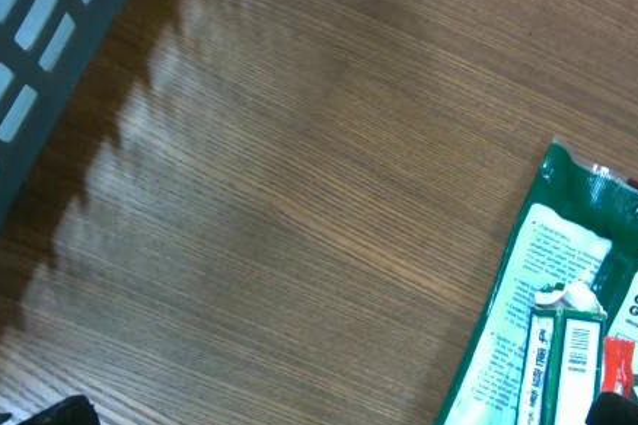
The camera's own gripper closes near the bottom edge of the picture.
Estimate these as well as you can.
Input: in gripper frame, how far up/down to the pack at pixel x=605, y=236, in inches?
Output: Down 1.6 inches.
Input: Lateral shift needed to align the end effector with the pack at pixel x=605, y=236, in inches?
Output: Right 6.0 inches.
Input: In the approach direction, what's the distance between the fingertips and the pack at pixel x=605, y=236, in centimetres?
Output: About 18.2 centimetres.
